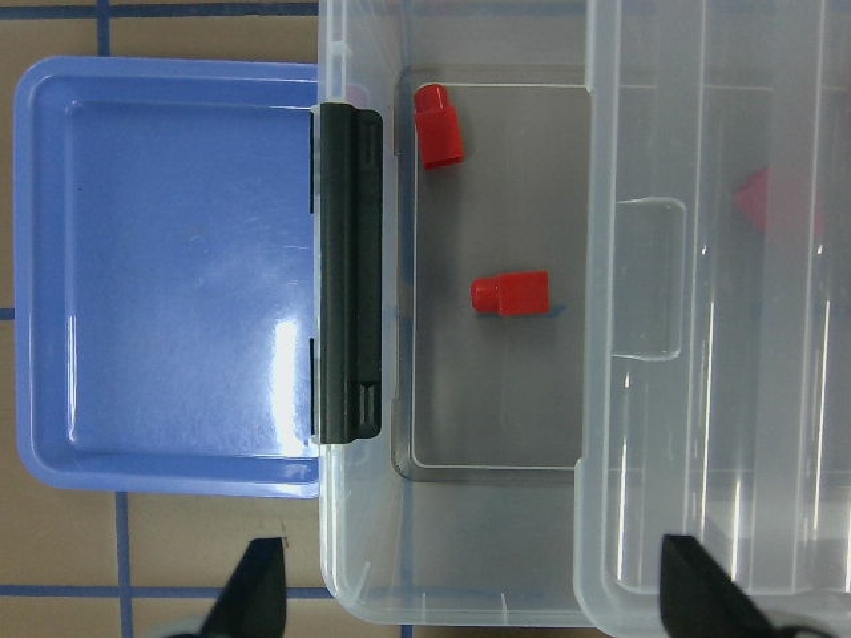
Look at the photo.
side-to-side offset of the lid at [164, 222] from fingertips
Measure in meters. -> 0.225 metres left
In the camera on the hand, the lid at [164, 222] is how much up or down from the gripper center line (meters)? -> 0.101 metres up
Compute the distance along the gripper's forward axis from the finger tips to the lid at [164, 222]. Measure in meters. -> 0.346 metres
